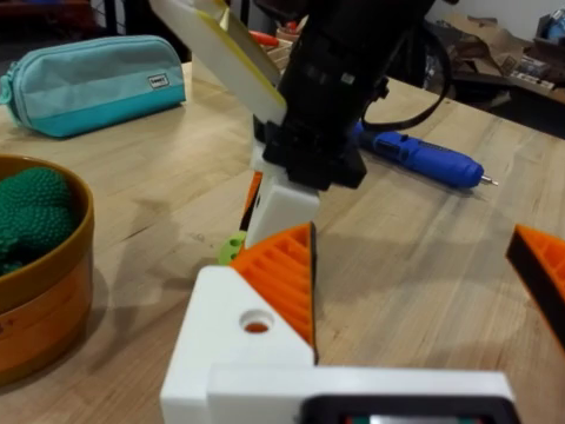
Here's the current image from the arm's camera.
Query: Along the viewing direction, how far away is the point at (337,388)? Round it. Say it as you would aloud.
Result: Eight centimetres.
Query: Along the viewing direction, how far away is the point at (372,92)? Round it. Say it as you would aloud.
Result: Twenty-seven centimetres.
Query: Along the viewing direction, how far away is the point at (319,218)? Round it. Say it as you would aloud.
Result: Forty-eight centimetres.
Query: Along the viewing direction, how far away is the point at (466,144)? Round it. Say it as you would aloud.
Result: Seventy-two centimetres.
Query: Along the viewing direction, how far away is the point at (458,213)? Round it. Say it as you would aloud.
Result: Fifty-three centimetres.
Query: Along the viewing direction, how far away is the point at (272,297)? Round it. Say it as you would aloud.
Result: Twelve centimetres.
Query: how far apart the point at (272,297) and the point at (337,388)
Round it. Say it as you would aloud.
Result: Four centimetres.
